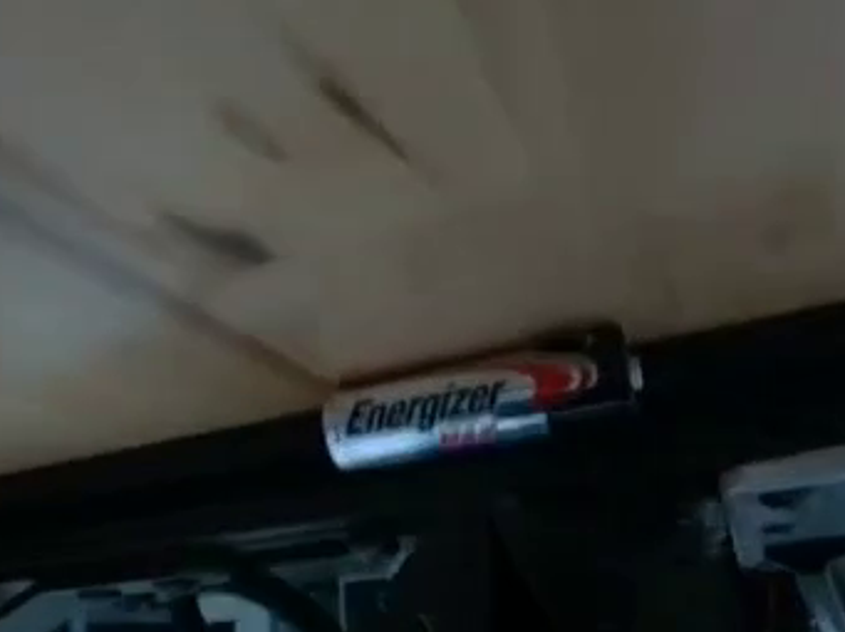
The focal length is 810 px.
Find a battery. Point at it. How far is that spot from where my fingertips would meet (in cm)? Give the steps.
Where the fingertips would meet: at (484, 527), depth ~ 10.9 cm
Battery: at (484, 405), depth ~ 12.2 cm
Ahead = object depth - fingertip depth = 12.2 - 10.9 = 1.3 cm
Right of the fingertips ~ 0.1 cm
Down from the fingertips ~ -1.6 cm
Distance = sqrt(ahead**2 + right**2 + down**2) = sqrt(1.3**2 + 0.1**2 + (-1.6)**2) = 2.1 cm
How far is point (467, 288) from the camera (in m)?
0.10
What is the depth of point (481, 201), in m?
0.09
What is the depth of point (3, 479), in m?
0.17
